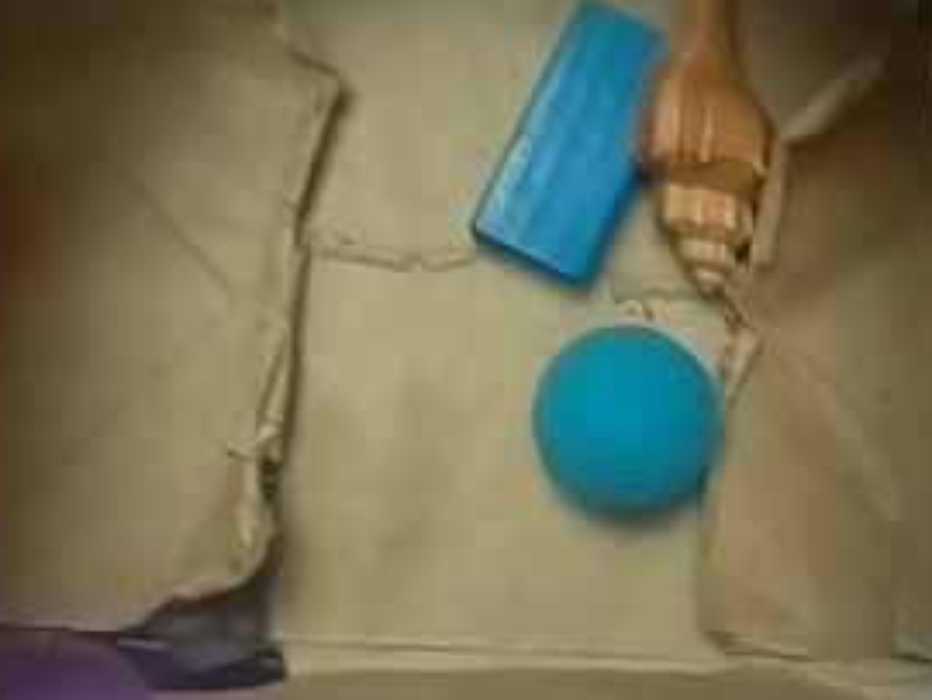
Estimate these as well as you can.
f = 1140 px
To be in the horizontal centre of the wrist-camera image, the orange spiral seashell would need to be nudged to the left.
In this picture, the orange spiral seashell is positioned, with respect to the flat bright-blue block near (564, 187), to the right.
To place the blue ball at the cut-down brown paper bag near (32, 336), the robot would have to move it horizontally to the left in the image.
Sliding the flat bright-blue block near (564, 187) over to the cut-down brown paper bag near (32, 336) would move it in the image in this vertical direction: down.
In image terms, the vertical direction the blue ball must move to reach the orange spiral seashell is up.
